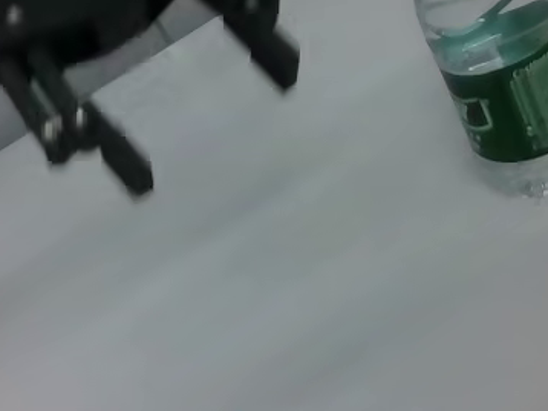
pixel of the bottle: (501,48)
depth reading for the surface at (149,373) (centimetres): 49.3
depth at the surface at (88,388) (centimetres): 50.5
